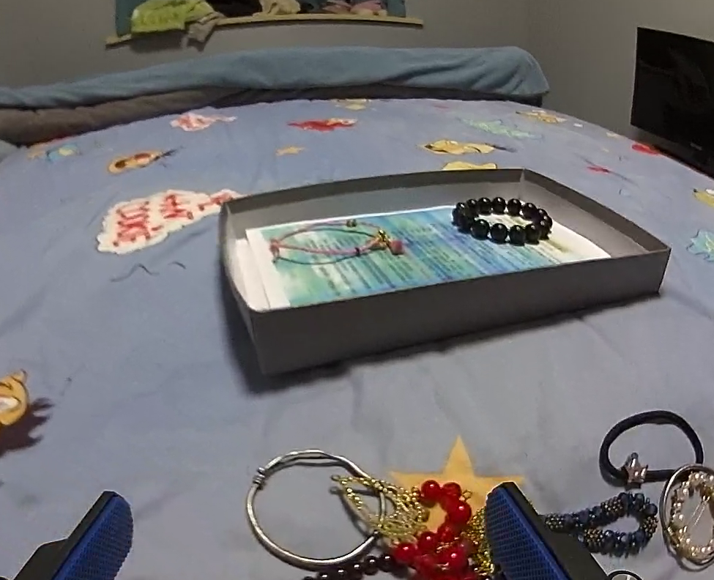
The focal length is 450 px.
1. How far is the spot at pixel <67, 199> from me, looking through this camera, in cm? Roughly is fine. Format: JSON
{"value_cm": 49}
2. Which of these two is further from the camera: the spot at pixel <340, 381>, the folded blanket at <281, 80>? Format: JSON
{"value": "folded blanket at <281, 80>"}
3. does the grey tray at <464, 329> exceed 54 cm in distance from the camera
Format: JSON
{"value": false}
4. Could you estimate how far the spot at pixel <231, 36> is from the camera, in cm? Roughly is fine. Format: JSON
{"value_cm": 199}
5. What's the distance to the spot at pixel <261, 56> from the camera position, in cm? Roughly is fine. Format: JSON
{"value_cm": 112}
6. what's the gap in depth from the spot at pixel <149, 423> to the spot at pixel <595, 122>
Use cm. Roughly is fine. Format: JSON
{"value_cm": 170}
7. From this vantage point, how far off is the spot at pixel <600, 532>, in cm? Roughly is fine. Format: JSON
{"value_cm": 14}
